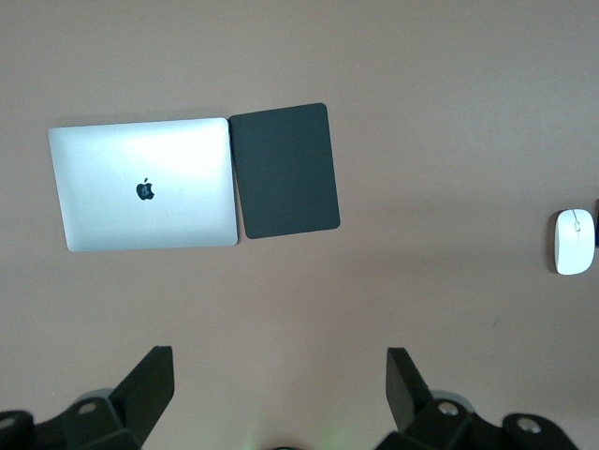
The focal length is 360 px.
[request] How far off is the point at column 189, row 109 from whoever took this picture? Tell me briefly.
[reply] Depth: 0.593 metres.
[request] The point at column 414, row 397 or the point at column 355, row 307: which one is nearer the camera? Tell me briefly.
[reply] That would be the point at column 414, row 397.
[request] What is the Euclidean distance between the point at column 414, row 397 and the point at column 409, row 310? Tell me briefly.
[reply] Straight line: 0.559 metres.
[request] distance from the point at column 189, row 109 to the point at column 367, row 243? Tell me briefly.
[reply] approx 0.371 metres
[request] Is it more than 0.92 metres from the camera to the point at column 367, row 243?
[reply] No
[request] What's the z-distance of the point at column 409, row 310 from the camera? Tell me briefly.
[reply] Around 0.645 metres.
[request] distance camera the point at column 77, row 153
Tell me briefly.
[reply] The camera is 0.602 metres from the point at column 77, row 153.
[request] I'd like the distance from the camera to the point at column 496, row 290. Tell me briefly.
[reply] Looks like 0.635 metres.
